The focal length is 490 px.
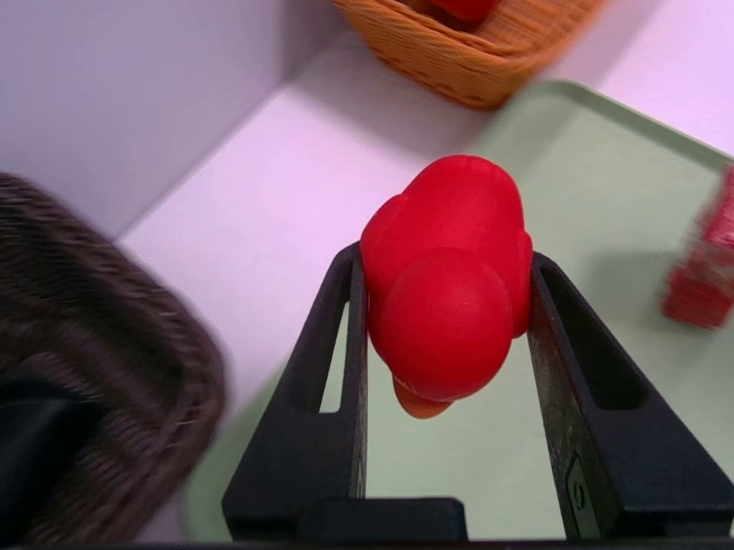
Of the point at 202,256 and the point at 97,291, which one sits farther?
the point at 202,256

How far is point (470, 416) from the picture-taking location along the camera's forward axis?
27.4 cm

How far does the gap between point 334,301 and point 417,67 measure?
0.293 m

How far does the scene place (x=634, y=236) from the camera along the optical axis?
0.301 meters

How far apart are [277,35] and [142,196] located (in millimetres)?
155

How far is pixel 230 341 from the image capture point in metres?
0.322

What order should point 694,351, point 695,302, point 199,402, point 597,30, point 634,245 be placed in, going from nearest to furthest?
point 199,402
point 695,302
point 694,351
point 634,245
point 597,30

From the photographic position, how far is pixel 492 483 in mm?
258

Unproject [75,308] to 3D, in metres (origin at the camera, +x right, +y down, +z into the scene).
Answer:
(-0.186, 0.021, 0.329)

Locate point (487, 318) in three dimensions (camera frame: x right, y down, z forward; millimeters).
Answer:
(23, 8, 91)

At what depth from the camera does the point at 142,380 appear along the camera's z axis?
0.309 metres

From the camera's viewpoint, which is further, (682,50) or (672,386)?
(682,50)

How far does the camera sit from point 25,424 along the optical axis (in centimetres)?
25.9

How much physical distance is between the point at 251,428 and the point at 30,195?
166mm

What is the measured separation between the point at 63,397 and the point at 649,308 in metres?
0.330

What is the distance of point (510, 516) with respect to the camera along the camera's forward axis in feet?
0.821

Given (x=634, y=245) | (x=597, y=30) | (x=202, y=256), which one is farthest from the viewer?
(x=597, y=30)

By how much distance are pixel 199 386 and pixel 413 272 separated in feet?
0.470

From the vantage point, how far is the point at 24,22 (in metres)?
0.254

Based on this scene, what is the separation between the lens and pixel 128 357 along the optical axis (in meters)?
0.315

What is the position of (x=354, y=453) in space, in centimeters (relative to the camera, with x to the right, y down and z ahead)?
(-0.2, 2.6, 7.3)

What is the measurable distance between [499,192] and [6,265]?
0.298m
